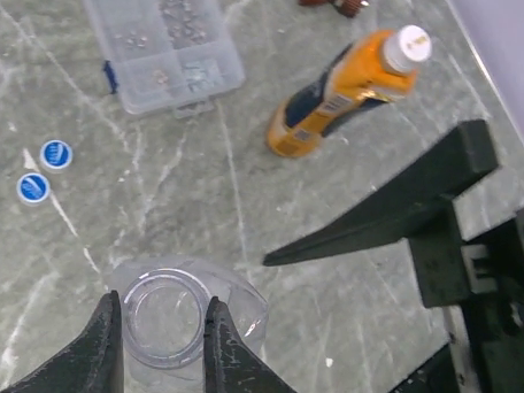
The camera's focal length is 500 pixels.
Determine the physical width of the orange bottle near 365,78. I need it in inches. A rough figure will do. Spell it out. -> two inches
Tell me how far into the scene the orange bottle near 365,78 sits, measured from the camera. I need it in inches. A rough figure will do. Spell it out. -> sixteen inches
